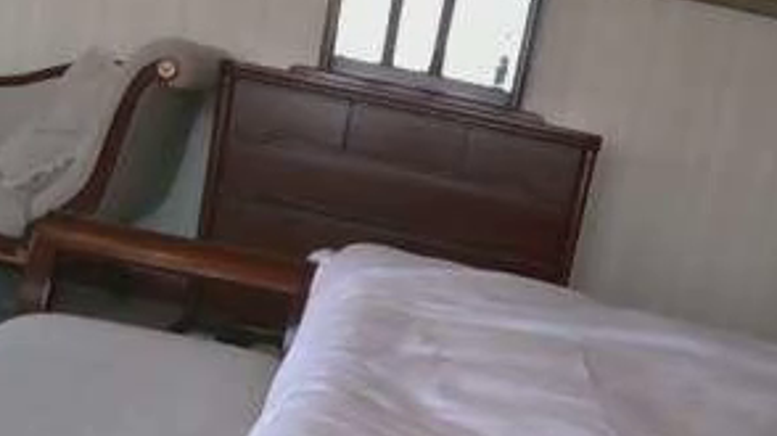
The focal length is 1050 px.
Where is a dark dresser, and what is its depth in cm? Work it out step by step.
Position in the image: (326, 159)
Edge pixels: (213, 149), (582, 204)
Apparent size = √((582 - 213)² + (204 - 149)²) = 373 px
True size ≈ 111.6 cm
Depth = focal length × true size / apparent size = 1050 × 111.6 / 373 = 314.2 cm
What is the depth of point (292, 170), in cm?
311.7
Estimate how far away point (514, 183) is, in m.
3.144
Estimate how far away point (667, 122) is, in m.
3.579
